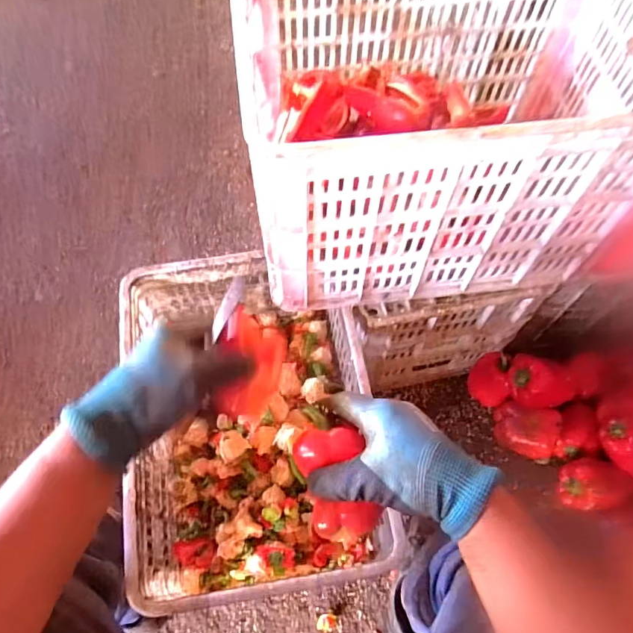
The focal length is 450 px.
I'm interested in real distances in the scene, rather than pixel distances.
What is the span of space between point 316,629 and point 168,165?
113.8 centimetres

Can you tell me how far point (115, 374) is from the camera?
330 mm

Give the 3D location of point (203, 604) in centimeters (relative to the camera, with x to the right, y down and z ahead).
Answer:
(-13.6, 34.9, 48.6)

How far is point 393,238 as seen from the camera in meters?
0.609

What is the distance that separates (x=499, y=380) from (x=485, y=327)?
5.39 inches

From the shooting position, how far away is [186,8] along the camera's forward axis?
5.180 feet

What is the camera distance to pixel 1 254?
1095 mm

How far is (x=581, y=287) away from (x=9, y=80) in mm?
1565

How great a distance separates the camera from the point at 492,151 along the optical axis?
503mm

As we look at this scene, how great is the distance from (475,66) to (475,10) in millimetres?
82

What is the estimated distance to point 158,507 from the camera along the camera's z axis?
0.633 meters

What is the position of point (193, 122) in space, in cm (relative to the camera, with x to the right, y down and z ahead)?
(-33.1, -49.6, 132.4)

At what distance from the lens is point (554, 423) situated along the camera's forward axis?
0.826 metres

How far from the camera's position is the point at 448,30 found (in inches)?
29.64

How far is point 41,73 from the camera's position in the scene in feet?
4.651

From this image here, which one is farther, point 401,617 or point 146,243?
point 146,243

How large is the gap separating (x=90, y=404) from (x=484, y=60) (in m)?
0.786

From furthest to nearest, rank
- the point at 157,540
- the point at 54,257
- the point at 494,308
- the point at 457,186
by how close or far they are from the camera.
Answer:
the point at 54,257
the point at 494,308
the point at 157,540
the point at 457,186

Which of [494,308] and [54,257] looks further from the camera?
[54,257]

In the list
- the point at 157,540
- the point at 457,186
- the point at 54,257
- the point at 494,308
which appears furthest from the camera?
the point at 54,257

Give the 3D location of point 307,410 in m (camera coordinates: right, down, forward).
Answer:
(-0.008, 0.088, 0.392)

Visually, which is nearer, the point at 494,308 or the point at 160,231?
the point at 494,308

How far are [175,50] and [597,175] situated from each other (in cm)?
133.1
